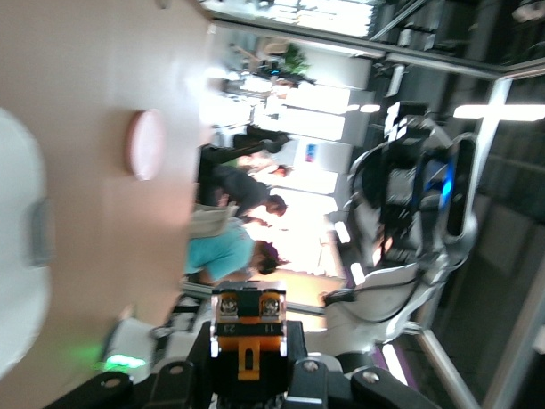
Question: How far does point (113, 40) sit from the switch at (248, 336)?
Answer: About 743mm, straight-line.

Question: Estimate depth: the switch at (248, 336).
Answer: Around 133mm.

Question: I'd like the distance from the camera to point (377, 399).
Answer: Depth: 98mm.

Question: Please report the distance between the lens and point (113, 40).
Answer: Roughly 692mm.

